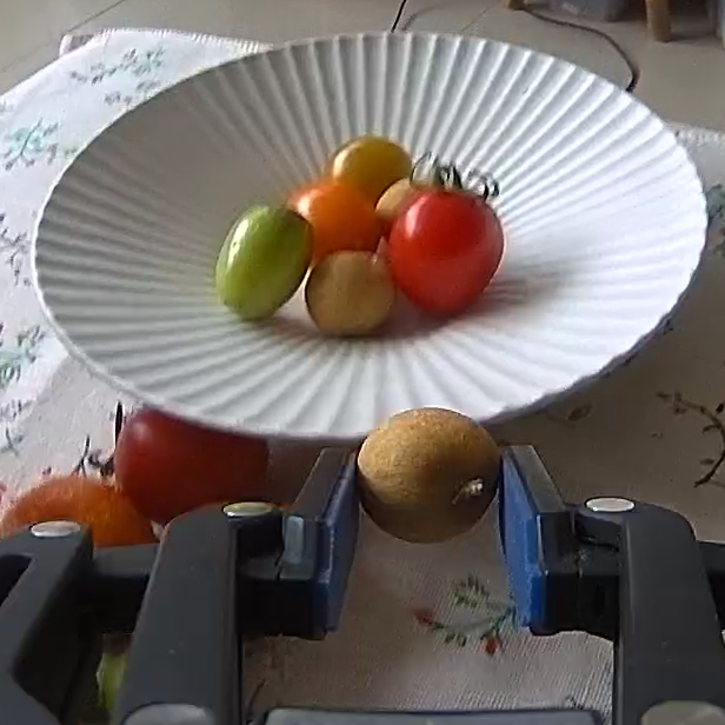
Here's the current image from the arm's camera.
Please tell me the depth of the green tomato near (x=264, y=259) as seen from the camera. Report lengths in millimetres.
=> 246 mm
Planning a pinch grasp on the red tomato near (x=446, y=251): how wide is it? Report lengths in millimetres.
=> 33 mm
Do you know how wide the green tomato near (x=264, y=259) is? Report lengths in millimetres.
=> 26 mm
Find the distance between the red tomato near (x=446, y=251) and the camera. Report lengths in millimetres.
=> 249 mm
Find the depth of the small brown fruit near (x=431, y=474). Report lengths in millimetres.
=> 131 mm
